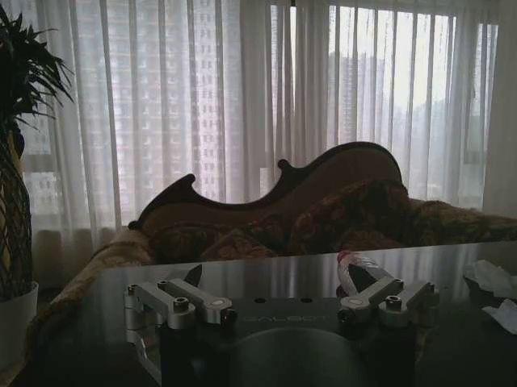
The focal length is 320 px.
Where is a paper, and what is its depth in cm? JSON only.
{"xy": [490, 277], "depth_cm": 48.4}
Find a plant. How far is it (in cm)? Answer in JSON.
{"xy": [38, 64], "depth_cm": 154.7}
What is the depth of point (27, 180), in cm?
215.9
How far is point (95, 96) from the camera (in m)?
2.156
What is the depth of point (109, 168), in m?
2.232
